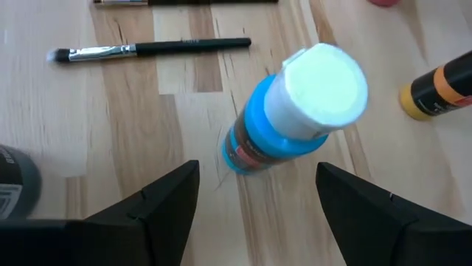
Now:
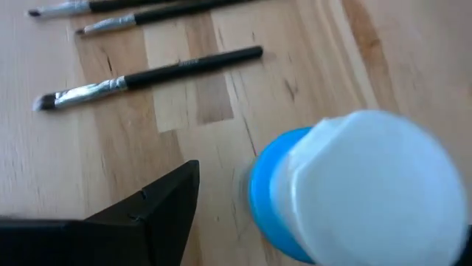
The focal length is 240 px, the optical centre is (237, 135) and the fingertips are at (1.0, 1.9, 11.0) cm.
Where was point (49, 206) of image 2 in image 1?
[53, 142]
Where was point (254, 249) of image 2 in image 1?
[231, 192]
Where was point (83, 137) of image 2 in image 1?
[91, 89]
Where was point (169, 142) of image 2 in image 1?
[168, 103]
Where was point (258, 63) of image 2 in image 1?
[246, 51]
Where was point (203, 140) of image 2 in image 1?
[197, 104]
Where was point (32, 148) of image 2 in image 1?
[42, 92]
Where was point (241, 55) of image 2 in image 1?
[233, 43]
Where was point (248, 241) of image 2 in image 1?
[226, 187]
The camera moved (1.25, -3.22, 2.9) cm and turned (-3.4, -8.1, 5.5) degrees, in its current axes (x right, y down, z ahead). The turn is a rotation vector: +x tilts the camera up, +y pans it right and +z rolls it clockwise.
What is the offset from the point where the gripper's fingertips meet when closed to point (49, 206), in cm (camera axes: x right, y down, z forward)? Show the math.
Same point in image 1: (53, 142)
Lens distortion: small
Without the rotation = (53, 142) rotated by (3.4, 8.1, -5.5) degrees = (103, 142)
Parallax in y = 142 - 206 = -64 px
Pixels from centre = 142 - 135 = 7 px
Depth = (focal length * move down - pixels from centre * move ahead) / parallax = (240 * (-3.22) - 7 * 2.9) / (-64) = (-772.8 - 20.3) / (-64) = -793.1 / (-64) = 12.4 cm
Right of the camera ~ -9.9 cm
Down from the camera ~ 3.7 cm
From the fingertips = (right, down, depth) - fingertips = (-9.9, 3.7, 12.4) - (1.0, 1.9, 11.0) = (-10.9, 1.8, 1.4) cm
Is that point where the fingertips would close? no
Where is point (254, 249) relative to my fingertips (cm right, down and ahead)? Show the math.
Same point in image 1: (231, 192)
Lens distortion: small
Without the rotation = (231, 192) rotated by (3.4, 8.1, -5.5) degrees = (270, 176)
Parallax in y = 176 - 249 = -73 px
Pixels from centre = 176 - 135 = 41 px
Depth = (focal length * move down - pixels from centre * move ahead) / parallax = (240 * (-3.22) - 41 * 2.9) / (-73) = (-772.8 - 118.9) / (-73) = -891.7 / (-73) = 12.2 cm
Right of the camera = (x - centre x) * depth / focal length = (254 - 237) * 12.2 / 240 = 0.9 cm
Down from the camera = (y - centre y) * depth / focal length = (249 - 135) * 12.2 / 240 = 5.8 cm
From the fingertips = (right, down, depth) - fingertips = (0.9, 5.8, 12.2) - (1.0, 1.9, 11.0) = (-0.1, 3.9, 1.2) cm
Is that point where the fingertips would close? no
